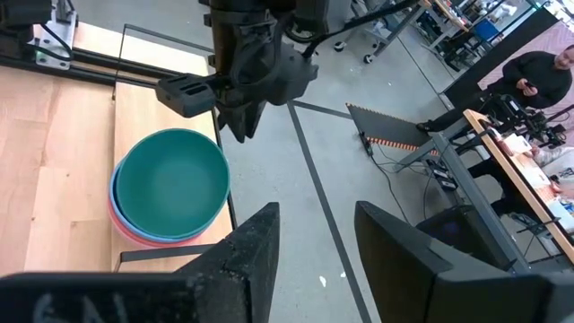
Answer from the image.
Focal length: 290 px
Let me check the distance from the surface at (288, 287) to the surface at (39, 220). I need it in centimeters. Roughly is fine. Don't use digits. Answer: One hundred twenty-nine centimetres
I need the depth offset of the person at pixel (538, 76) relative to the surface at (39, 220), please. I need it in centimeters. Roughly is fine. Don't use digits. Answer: Two hundred eight centimetres
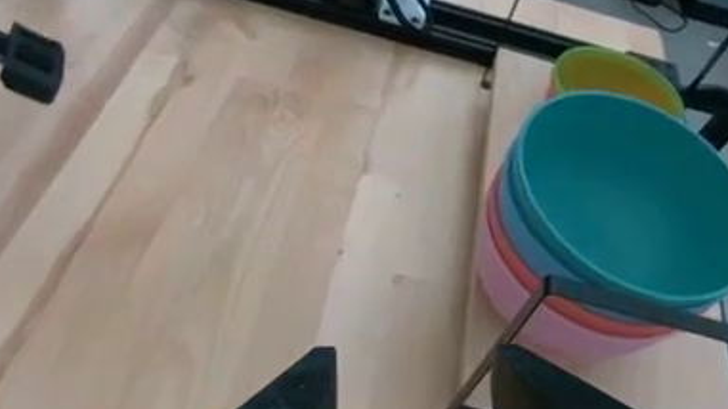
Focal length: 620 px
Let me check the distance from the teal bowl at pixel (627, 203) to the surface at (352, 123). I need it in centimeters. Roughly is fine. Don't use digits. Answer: Twenty-seven centimetres
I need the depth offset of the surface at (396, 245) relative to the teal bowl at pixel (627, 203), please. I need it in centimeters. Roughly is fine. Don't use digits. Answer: Nine centimetres
